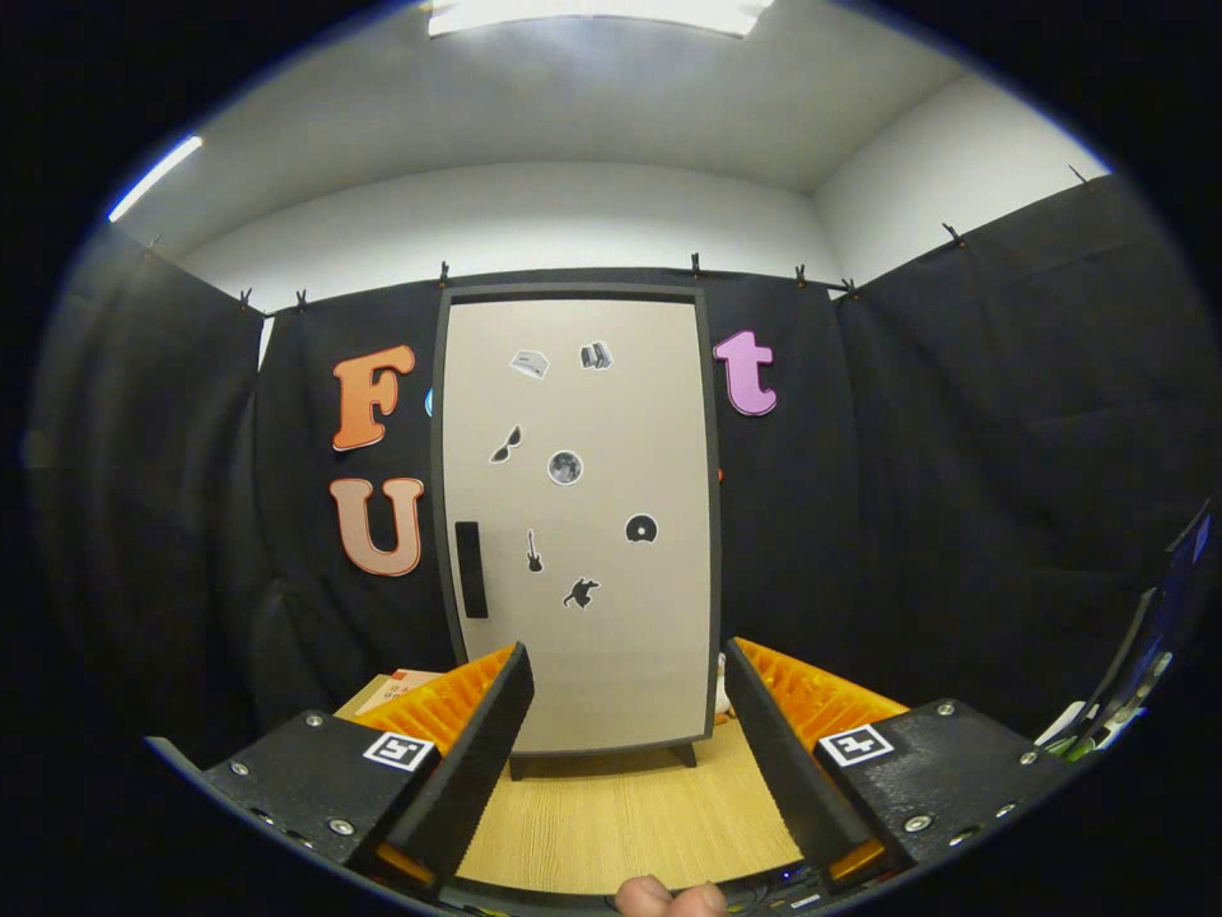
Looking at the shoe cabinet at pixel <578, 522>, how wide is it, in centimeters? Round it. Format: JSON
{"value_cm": 30}
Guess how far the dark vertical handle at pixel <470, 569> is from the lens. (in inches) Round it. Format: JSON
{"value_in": 16}
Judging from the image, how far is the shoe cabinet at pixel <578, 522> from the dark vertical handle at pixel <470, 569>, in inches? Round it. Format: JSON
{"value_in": 5}
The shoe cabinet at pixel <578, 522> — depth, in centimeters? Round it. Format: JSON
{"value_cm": 43}
